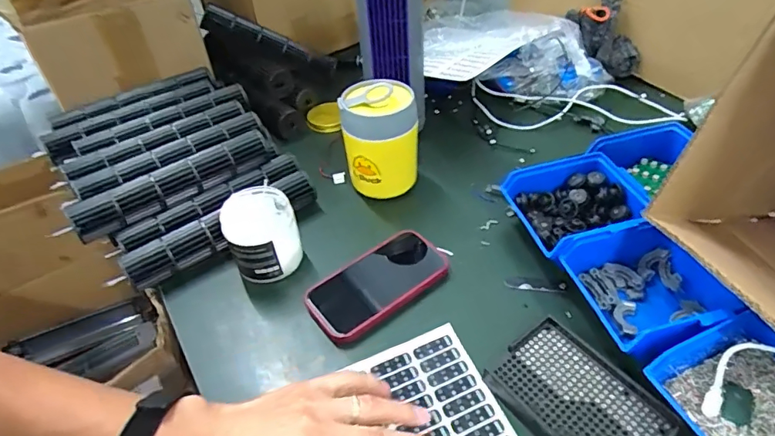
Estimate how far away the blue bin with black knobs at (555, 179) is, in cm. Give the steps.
Edges: (517, 217), (624, 172)
True size ≈ 13.1 cm
Size in the image = √((624 − 517)² + (217 − 172)²) = 116 px
Focal length ≈ 490 px
Depth = focal length × true size / size in the image = 490 × 13.1 / 116 = 55.3 cm
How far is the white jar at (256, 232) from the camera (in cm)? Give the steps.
Edges: (242, 190), (283, 278)
True size ≈ 10.9 cm
Size in the image = √((283 − 242)² + (278 − 190)²) = 97 px
Depth = focal length × true size / size in the image = 490 × 10.9 / 97 = 55.1 cm
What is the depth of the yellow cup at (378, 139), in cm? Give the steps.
Edges: (374, 79), (388, 199)
True size ≈ 15.3 cm
Size in the image = √((388 − 374)² + (199 − 79)²) = 121 px
Depth = focal length × true size / size in the image = 490 × 15.3 / 121 = 62.0 cm
